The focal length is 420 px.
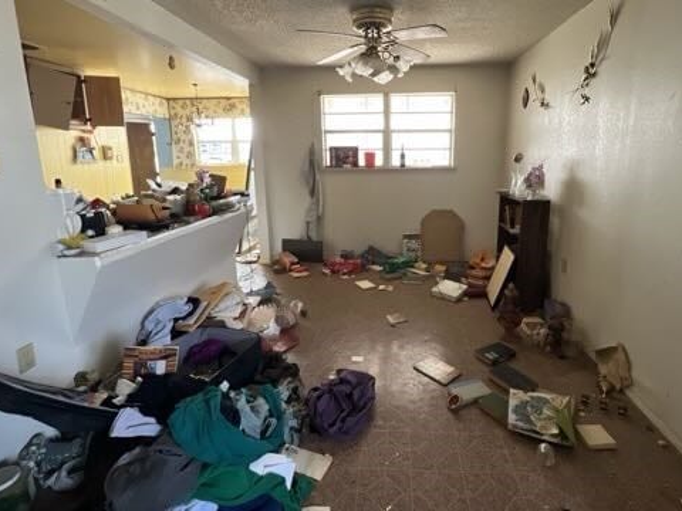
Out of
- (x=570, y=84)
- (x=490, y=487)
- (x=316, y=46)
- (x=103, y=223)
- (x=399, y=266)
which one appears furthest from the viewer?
(x=399, y=266)

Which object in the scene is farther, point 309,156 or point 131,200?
point 309,156

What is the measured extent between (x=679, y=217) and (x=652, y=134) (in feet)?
1.63

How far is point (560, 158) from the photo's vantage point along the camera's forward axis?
327cm

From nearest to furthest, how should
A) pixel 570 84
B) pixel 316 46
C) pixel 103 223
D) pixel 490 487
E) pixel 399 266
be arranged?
1. pixel 490 487
2. pixel 103 223
3. pixel 570 84
4. pixel 316 46
5. pixel 399 266

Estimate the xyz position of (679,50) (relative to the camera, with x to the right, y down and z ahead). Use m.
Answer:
(1.59, -0.97, 1.82)

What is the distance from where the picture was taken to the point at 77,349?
7.22 ft

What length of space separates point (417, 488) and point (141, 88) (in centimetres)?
627

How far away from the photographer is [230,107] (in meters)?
7.13

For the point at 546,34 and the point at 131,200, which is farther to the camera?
the point at 546,34

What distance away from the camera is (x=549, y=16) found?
3033 millimetres

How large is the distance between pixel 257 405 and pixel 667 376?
2012mm

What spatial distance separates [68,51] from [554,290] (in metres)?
4.71

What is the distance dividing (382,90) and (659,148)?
3.57m

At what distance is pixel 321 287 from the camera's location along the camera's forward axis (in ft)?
14.8

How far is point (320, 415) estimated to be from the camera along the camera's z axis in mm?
2183

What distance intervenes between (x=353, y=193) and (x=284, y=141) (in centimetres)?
106

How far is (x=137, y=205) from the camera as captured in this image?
2.54 meters

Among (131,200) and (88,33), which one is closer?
(131,200)

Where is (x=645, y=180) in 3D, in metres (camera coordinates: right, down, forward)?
(1.64, -0.40, 2.10)

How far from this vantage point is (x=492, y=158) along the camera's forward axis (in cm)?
500

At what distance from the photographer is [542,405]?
2.13 m

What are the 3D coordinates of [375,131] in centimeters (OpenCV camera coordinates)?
(46, -157, 525)
